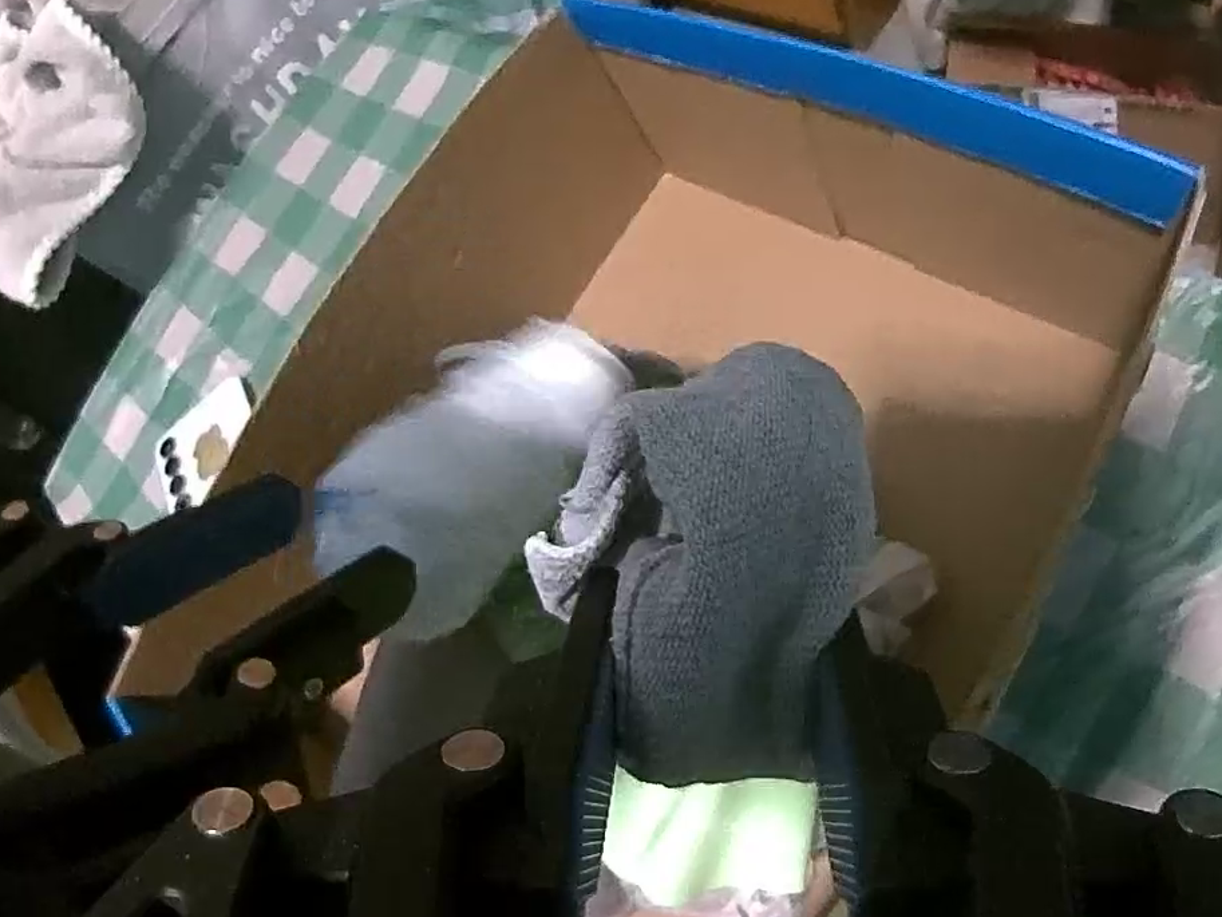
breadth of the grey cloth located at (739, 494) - 32 mm
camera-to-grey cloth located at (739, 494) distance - 101 mm
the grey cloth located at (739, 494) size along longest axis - 57 mm
